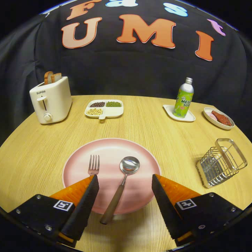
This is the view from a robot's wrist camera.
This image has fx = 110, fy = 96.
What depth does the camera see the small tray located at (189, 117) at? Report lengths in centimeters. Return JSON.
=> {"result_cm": 45.2}
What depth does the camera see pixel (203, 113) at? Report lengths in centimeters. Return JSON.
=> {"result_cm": 51.5}
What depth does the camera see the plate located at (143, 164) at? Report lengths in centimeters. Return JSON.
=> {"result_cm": 24.5}
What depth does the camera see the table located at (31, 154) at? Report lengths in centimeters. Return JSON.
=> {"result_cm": 24.2}
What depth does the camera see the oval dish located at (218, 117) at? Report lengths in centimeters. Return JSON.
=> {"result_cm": 44.1}
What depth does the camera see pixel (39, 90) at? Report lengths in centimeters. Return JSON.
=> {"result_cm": 28.3}
